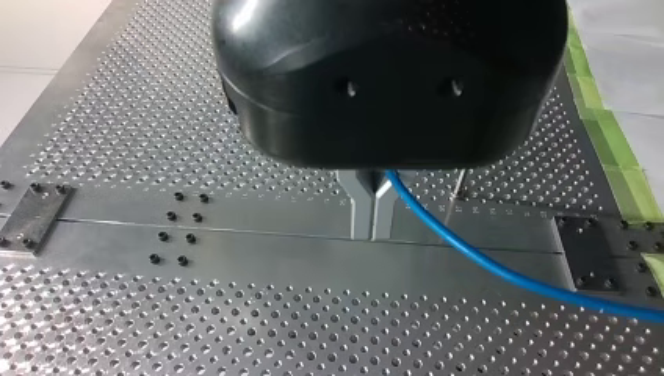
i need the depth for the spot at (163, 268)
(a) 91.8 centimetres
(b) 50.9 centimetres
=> b
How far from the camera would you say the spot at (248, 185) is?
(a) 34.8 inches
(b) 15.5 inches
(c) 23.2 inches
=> c
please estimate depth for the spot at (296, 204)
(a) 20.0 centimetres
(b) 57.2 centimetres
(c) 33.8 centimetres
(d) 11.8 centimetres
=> b
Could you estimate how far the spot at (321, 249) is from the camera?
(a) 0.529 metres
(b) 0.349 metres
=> a
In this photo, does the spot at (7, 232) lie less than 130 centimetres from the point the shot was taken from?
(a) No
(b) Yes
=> b
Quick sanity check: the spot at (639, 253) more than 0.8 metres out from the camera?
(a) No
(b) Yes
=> a
